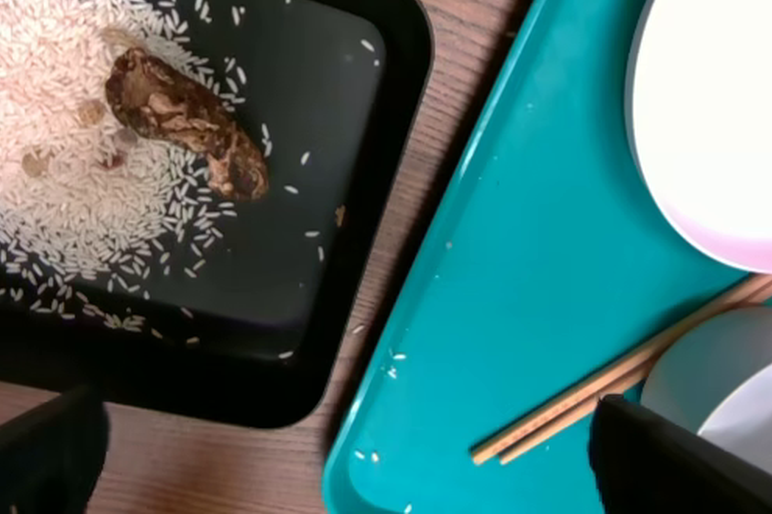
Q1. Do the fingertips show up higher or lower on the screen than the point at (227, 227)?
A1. Lower

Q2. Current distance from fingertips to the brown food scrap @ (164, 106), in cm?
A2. About 14.0 centimetres

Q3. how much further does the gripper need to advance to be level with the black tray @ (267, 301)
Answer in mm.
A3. About 132 millimetres

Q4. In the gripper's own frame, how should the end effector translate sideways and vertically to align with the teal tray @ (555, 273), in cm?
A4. Right 10.2 centimetres, down 5.5 centimetres

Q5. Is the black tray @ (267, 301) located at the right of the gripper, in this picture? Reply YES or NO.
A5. NO

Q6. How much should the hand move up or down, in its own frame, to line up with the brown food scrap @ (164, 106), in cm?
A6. Up 3.3 centimetres

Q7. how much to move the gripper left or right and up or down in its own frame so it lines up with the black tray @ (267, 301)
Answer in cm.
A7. Left 3.9 centimetres, down 6.2 centimetres

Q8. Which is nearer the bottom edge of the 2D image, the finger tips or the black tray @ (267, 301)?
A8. The finger tips

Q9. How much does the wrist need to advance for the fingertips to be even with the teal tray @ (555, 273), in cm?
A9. About 14.7 centimetres

